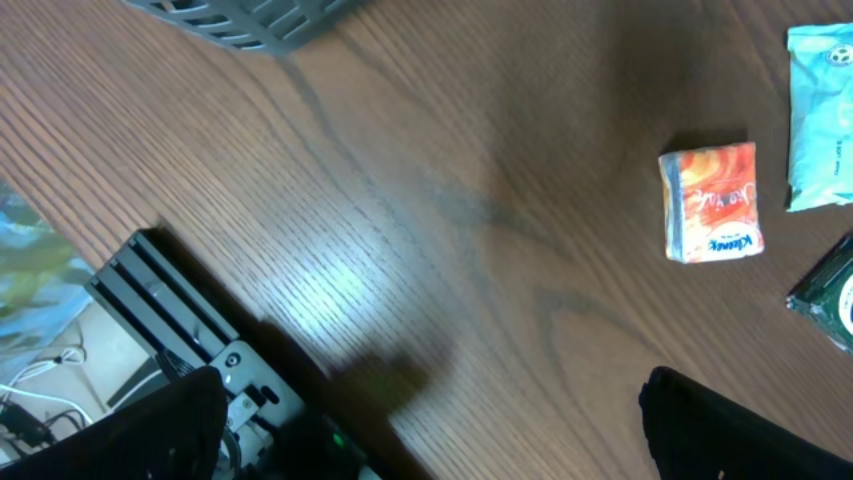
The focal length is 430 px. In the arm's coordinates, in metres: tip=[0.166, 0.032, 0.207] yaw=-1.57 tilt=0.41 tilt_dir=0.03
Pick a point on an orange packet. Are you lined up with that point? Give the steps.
Orange packet: pixel (709, 175)
Spot straight below the gripper: (432, 271)
Error right in the picture ≈ 0.173 m
Error up in the picture ≈ 0.067 m
Picture right, in the arm's axes = (cos(yaw), sin(yaw)) = (cos(-1.57), sin(-1.57)) = (0.001, -1.000)
Picture up, in the arm's axes = (-sin(yaw), cos(yaw)) = (1.000, 0.001)
Move = error right × picture right + error up × picture up = 0.173 × (0.001, -1.000) + 0.067 × (1.000, 0.001) = (0.067, -0.173) m
New position = tip + move = (0.166, 0.032) + (0.067, -0.173) = (0.233, -0.141) m
Distance to move = √(0.067² + (-0.173)²) = 0.186 m
Lined up (within 0.02 m)? 0.186 ≥ 0.02, so no
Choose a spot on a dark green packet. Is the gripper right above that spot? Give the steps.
Dark green packet: pixel (821, 294)
Spot straight below the gripper: (432, 271)
Error right in the picture ≈ 0.261 m
Error up in the picture ≈ -0.010 m
Picture right, in the arm's axes = (cos(yaw), sin(yaw)) = (cos(-1.57), sin(-1.57)) = (0.001, -1.000)
Picture up, in the arm's axes = (-sin(yaw), cos(yaw)) = (1.000, 0.001)
Move = error right × picture right + error up × picture up = 0.261 × (0.001, -1.000) + (-0.010) × (1.000, 0.001) = (-0.010, -0.261) m
New position = tip + move = (0.166, 0.032) + (-0.010, -0.261) = (0.156, -0.229) m
Distance to move = √((-0.010)² + (-0.261)²) = 0.261 m
Lined up (within 0.02 m)? 0.261 ≥ 0.02, so no
